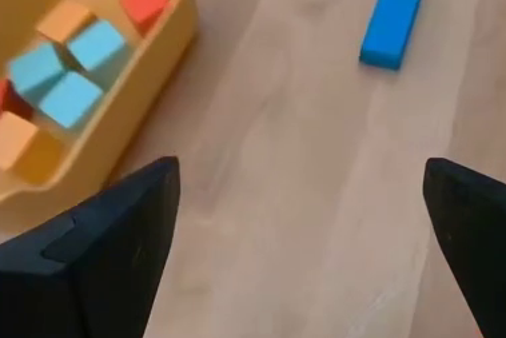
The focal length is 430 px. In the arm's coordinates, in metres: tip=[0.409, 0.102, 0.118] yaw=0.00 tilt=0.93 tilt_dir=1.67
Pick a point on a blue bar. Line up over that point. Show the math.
Blue bar: pixel (395, 15)
Where the gripper would land: (320, 282)
Error right in the image ≈ 0.058 m
Error up in the image ≈ 0.147 m
Image right, in the arm's axes = (cos(yaw), sin(yaw)) = (cos(0.00), sin(0.00)) = (1.000, 0.000)
Image up, in the arm's axes = (-sin(yaw), cos(yaw)) = (0.000, 1.000)
Move = error right * image right + error up * image up = 0.058 * (1.000, 0.000) + 0.147 * (0.000, 1.000) = (0.058, 0.147) m
New position = tip + move = (0.409, 0.102) + (0.058, 0.147) = (0.467, 0.249) m
Length of the move = sqrt(0.058^2 + 0.147^2) = 0.158 m
Lined up already (within 0.02 m)? 0.158 >= 0.02, so no
